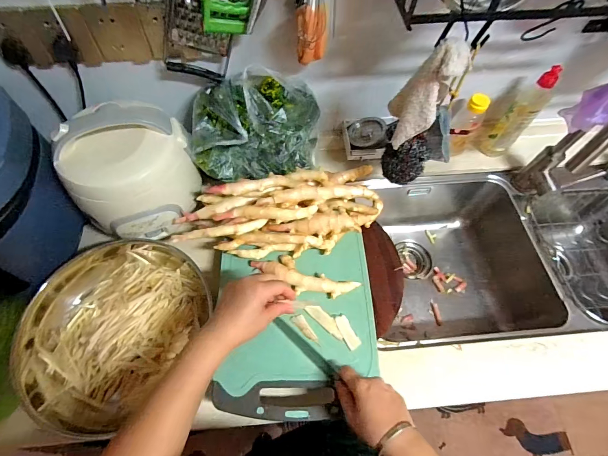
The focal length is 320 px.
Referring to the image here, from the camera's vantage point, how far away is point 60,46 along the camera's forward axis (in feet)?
1.73

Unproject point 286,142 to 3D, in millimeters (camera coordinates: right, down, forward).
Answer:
(-37, -170, 637)

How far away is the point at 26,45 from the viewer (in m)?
0.51

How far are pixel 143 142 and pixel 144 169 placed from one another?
4.4cm

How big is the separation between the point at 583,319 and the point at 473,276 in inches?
9.39

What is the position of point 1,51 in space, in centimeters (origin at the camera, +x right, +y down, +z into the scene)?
(-51.6, -29.9, 51.5)

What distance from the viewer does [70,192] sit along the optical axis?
0.52 m

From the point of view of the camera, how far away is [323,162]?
0.79m

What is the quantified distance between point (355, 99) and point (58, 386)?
0.80m

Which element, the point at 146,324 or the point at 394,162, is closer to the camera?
the point at 146,324

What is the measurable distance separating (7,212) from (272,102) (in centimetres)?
47.5

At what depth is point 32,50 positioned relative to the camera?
0.52 meters

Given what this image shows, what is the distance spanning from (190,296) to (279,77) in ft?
1.49

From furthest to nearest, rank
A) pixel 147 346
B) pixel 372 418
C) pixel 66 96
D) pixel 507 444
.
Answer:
pixel 507 444
pixel 66 96
pixel 147 346
pixel 372 418

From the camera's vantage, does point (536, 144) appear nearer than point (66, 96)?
No

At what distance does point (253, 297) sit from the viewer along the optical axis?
0.41m

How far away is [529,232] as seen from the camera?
762 millimetres

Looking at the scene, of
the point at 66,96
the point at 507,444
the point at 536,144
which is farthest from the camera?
the point at 507,444

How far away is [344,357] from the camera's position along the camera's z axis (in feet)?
1.73

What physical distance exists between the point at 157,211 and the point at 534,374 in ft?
2.32

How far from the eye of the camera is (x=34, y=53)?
1.710ft

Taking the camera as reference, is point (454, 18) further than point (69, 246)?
No

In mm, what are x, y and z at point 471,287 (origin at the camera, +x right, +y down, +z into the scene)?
(431, 154, 857)
